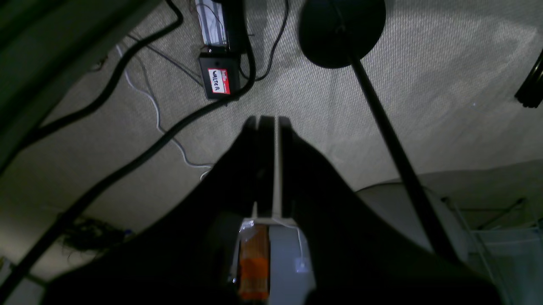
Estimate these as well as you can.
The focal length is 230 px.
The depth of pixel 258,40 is 648 mm.
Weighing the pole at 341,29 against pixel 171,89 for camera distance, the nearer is the pole at 341,29.
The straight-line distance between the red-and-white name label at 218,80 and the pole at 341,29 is 348 mm.
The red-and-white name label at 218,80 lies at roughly 610 mm from the camera.
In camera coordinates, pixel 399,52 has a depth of 694 mm.
